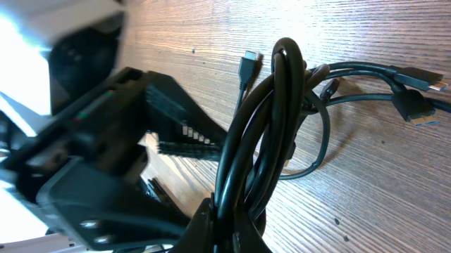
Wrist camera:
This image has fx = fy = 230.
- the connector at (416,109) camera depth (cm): 14
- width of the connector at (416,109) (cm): 2
